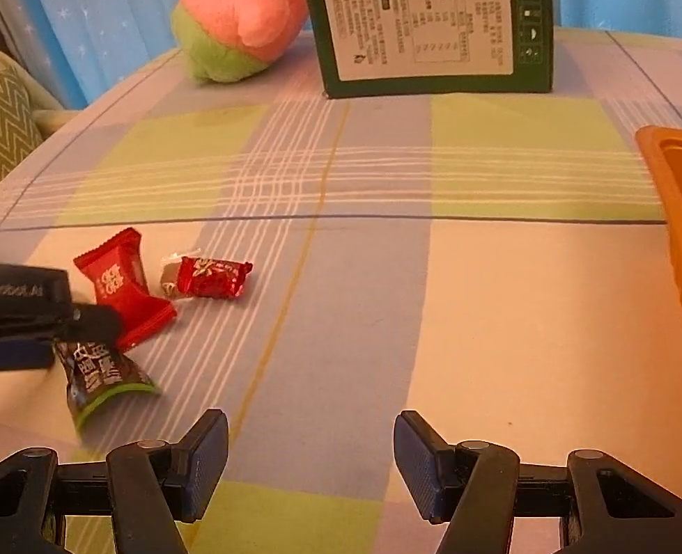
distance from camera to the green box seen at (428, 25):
392 millimeters
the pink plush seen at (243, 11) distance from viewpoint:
449 millimeters
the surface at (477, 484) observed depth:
81 millimeters
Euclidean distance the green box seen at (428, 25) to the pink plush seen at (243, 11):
179 millimeters
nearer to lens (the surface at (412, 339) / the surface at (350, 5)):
the surface at (412, 339)
